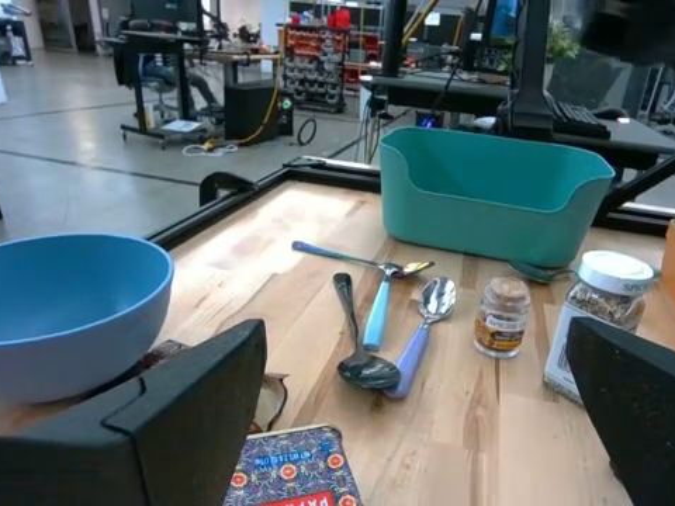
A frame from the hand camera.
For the log: distance between the spot at column 492, row 104 and the spot at column 668, row 235? [centimetres]

76.8 centimeters

Given the spot at column 608, row 208 and the spot at column 492, row 104, return the one closer to the camera.

the spot at column 608, row 208

Where along the depth axis is the spot at column 56, row 156, counting from the camera? [centimetres]

405.1 centimeters

Distance from camera to the spot at column 166, row 125: does it exceed 1000 centimeters? Write 1 for yes and 0 for no.

0

Depth reading at the spot at column 668, row 235? [centimetres]

50.9 centimeters

